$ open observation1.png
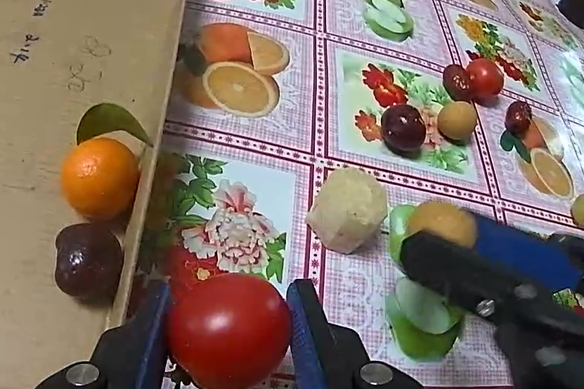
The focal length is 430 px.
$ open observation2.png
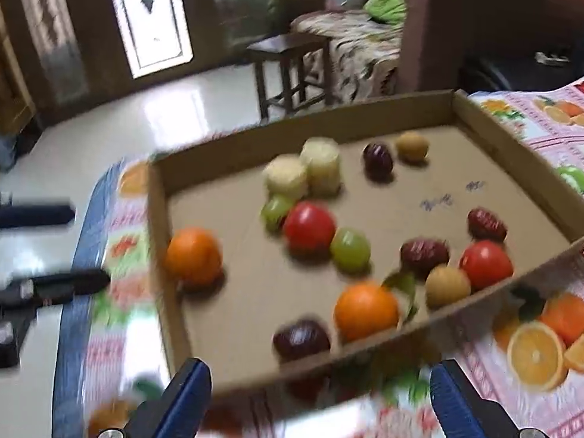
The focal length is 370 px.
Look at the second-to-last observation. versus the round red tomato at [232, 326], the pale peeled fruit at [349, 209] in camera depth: farther
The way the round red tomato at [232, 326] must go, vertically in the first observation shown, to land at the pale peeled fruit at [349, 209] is up.
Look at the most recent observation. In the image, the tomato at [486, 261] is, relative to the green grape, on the right.
